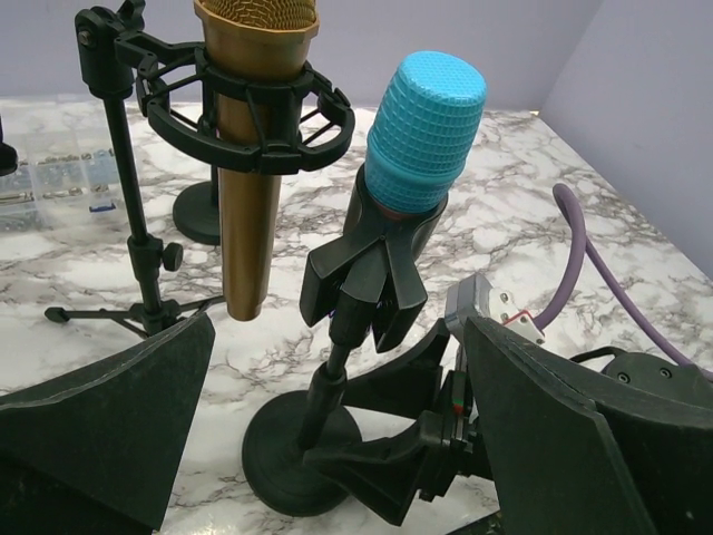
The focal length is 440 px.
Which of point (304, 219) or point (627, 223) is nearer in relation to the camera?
point (304, 219)

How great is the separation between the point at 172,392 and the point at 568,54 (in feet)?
3.66

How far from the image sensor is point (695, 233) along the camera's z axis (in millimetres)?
789

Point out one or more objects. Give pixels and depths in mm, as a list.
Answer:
- pole [334,368]: 276 mm

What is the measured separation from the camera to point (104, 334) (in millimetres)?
425

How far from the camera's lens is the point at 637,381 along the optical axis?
0.23 meters

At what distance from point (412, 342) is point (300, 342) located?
131mm

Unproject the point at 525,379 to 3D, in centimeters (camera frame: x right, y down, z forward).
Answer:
(3.6, 2.3, 9.4)

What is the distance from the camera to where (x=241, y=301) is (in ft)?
0.97

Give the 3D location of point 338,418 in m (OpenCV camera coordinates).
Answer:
(-0.020, 0.139, 0.415)

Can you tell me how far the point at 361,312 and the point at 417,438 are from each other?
0.355 feet

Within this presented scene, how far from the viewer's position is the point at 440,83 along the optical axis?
0.16 m

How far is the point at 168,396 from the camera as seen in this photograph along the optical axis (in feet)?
0.38

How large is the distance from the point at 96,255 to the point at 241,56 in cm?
40.5

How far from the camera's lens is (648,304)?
0.66 meters

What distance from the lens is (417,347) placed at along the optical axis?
1.083ft

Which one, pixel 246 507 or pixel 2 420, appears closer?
pixel 2 420

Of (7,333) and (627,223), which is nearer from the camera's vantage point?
(7,333)
